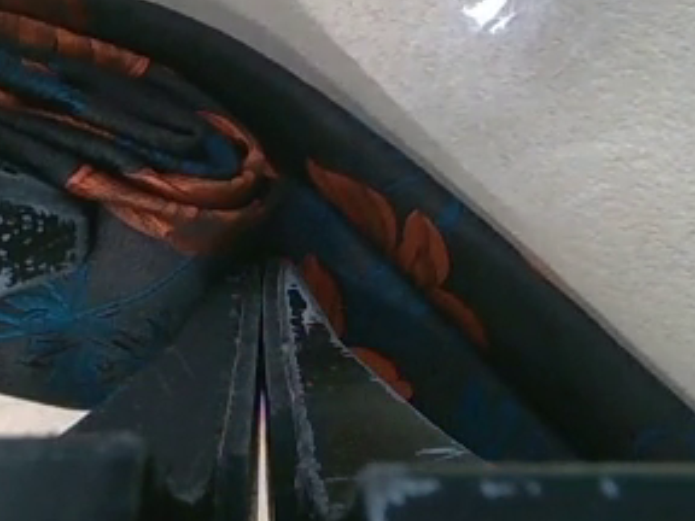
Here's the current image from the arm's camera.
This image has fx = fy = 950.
Question: What's the distance from my viewpoint to the surface at (x=37, y=206)?
Answer: roughly 11.5 centimeters

Question: Could you estimate how far the surface at (x=88, y=244) is from the camera?
Answer: roughly 12.8 centimeters

Question: how about the surface at (x=213, y=97), is it farther than 30 centimeters from the camera
True or false?
Answer: false

Question: Can you tell how far the surface at (x=389, y=295) is from the camera?
Answer: roughly 14.7 centimeters

Question: Figure out whether the surface at (x=353, y=447) or the surface at (x=655, y=322) is nearer the camera.
Answer: the surface at (x=353, y=447)

Question: Distance of the surface at (x=503, y=13) from the lens?
Answer: roughly 13.6 centimeters

Question: If you measured straight from the surface at (x=213, y=97) to the surface at (x=503, y=13) with a ruler, what would you get?
Answer: roughly 4.5 centimeters

